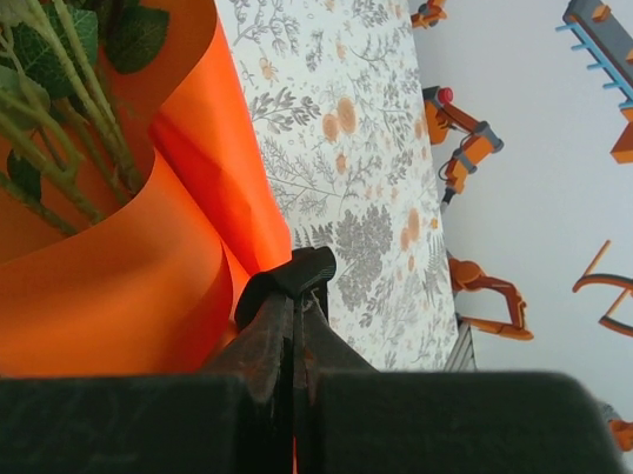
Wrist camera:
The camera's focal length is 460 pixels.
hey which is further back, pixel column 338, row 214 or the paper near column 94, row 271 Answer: pixel column 338, row 214
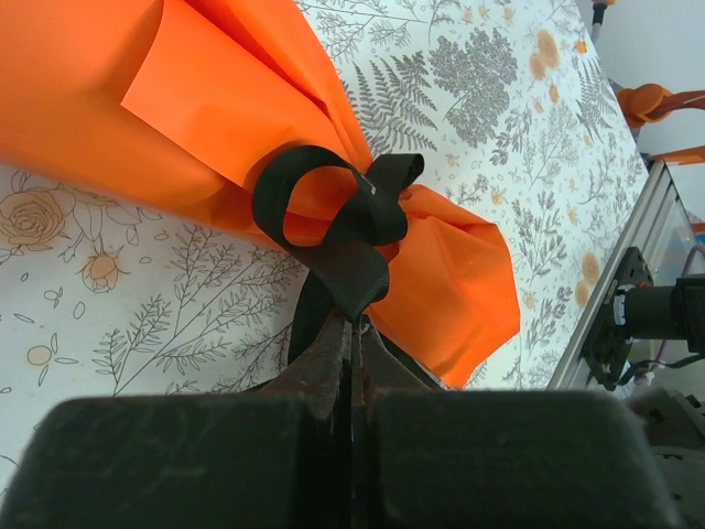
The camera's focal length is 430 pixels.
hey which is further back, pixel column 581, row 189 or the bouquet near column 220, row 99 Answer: pixel column 581, row 189
